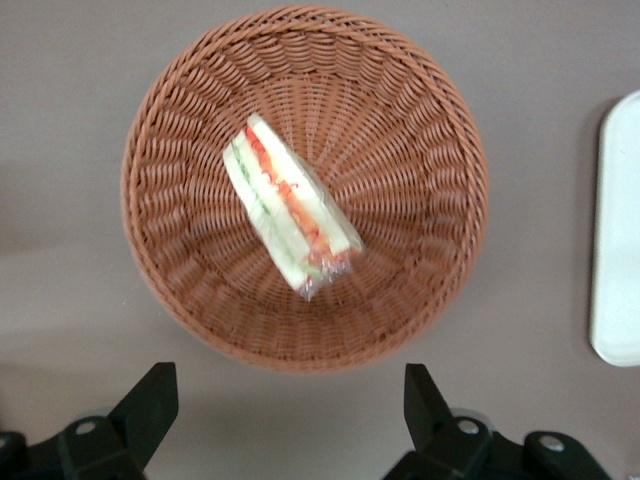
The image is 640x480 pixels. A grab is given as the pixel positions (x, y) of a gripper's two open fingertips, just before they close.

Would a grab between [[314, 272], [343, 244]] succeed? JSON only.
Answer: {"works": false, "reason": "too_narrow"}

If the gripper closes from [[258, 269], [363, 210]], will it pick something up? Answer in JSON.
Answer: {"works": true}

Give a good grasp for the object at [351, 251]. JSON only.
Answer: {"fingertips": [[262, 259], [344, 204]]}

